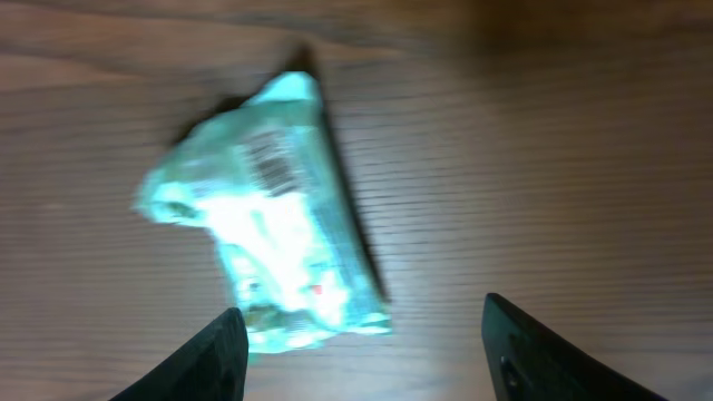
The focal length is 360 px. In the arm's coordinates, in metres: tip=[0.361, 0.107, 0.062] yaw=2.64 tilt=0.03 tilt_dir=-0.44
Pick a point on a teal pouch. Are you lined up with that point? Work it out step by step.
Teal pouch: pixel (246, 183)
Going straight down, the gripper lands at: (359, 208)
Offset right in the image ≈ -0.039 m
Offset up in the image ≈ 0.023 m
Image right, in the arm's axes = (cos(yaw), sin(yaw)) = (cos(2.64), sin(2.64)) = (-0.877, 0.481)
Image up, in the arm's axes = (-sin(yaw), cos(yaw)) = (-0.481, -0.877)
Move = offset right × image right + offset up × image up = -0.039 × (-0.877, 0.481) + 0.023 × (-0.481, -0.877) = (0.023, -0.039) m
New position = tip + move = (0.361, 0.107) + (0.023, -0.039) = (0.384, 0.068) m
Length of the move = √(0.023² + (-0.039)²) = 0.045 m
Lined up (within 0.02 m)? 0.045 ≥ 0.02, so no
